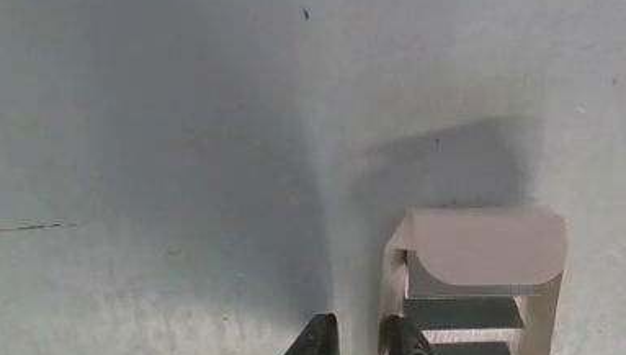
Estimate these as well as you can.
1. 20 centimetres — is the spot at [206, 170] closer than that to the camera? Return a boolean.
True
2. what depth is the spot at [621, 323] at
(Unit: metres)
Its depth is about 0.169 metres.
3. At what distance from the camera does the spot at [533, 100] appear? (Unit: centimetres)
Somewhere near 13.5 centimetres.
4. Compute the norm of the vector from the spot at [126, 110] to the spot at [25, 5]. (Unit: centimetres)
Straight line: 2.1 centimetres.
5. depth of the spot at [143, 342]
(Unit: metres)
Roughly 0.143 metres.
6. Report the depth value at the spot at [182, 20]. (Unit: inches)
About 4.6 inches from the camera.
